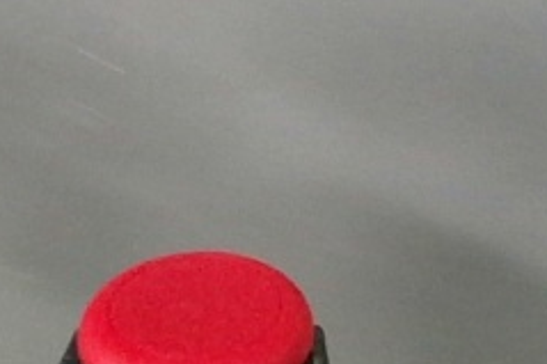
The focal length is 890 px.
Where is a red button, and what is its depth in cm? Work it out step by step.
Location: (191, 335)
Opposite edges: (78, 335), (312, 335)
Size in pixels = 312 - 78 = 234 px
Physical size ≈ 3.6 cm
Depth = focal length * physical size / size in pixels = 890 * 3.6 / 234 = 13.7 cm
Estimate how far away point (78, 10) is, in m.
0.26
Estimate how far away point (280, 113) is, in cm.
25.8
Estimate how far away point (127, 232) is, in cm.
28.3
